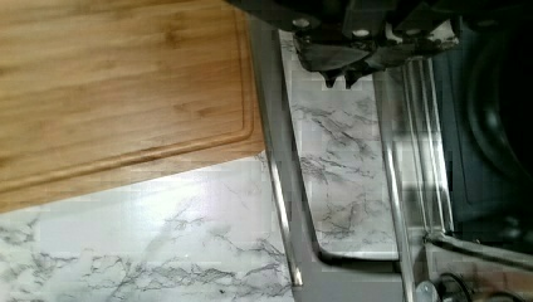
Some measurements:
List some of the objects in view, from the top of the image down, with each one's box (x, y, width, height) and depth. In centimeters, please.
1. wooden cutting board: [0, 0, 264, 211], 30.4 cm
2. black stove: [434, 24, 99, 230], 30.6 cm

